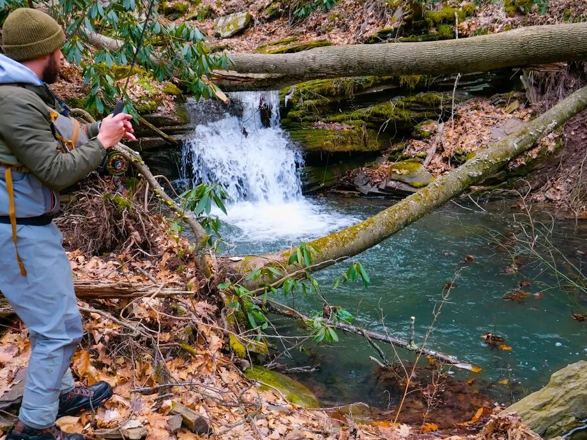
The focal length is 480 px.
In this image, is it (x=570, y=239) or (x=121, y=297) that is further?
(x=570, y=239)

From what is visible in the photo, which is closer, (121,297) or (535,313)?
(121,297)

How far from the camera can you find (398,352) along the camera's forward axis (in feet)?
15.2

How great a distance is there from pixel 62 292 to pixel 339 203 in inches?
308

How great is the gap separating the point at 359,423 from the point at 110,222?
2809 mm

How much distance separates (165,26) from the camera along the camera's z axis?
4917 millimetres

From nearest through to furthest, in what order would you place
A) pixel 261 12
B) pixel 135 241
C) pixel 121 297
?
pixel 121 297
pixel 135 241
pixel 261 12

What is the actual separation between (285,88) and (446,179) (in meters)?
6.36

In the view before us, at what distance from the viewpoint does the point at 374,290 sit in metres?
5.92

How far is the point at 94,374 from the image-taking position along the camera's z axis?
287cm

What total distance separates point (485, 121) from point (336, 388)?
790cm

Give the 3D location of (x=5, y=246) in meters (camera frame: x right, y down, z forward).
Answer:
(-1.21, 0.11, 2.03)

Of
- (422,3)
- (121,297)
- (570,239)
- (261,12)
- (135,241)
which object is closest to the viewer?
(121,297)

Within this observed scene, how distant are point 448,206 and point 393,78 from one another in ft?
10.8

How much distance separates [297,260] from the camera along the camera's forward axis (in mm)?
3852

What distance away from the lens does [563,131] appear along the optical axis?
948 cm

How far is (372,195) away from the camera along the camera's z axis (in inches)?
391

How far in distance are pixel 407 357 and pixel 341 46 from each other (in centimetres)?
396

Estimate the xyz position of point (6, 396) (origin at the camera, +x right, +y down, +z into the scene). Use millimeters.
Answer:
(-1481, 909, 2501)

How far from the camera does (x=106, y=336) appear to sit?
3.10 meters

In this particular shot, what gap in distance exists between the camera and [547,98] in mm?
9601

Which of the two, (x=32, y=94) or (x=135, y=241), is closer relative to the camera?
(x=32, y=94)

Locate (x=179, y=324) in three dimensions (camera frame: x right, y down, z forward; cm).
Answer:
(-82, 75, 346)
